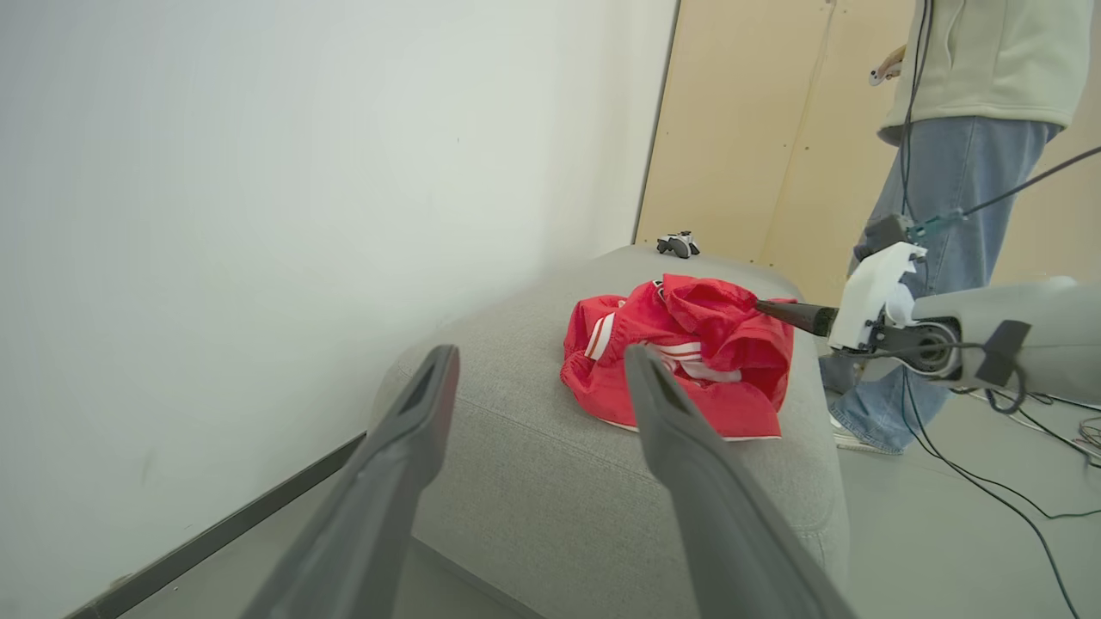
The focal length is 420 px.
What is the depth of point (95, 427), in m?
0.487
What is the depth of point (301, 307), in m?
0.698
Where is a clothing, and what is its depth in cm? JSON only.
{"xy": [685, 315], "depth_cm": 45.0}
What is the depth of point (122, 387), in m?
0.504
